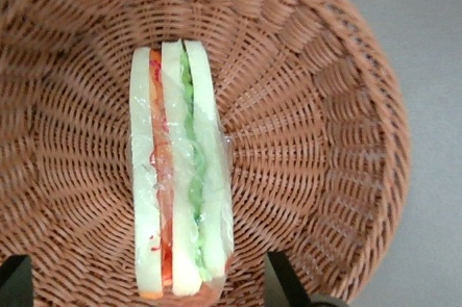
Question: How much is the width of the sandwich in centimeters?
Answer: 6cm

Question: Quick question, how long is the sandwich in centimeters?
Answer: 15cm

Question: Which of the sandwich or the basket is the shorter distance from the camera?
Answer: The sandwich

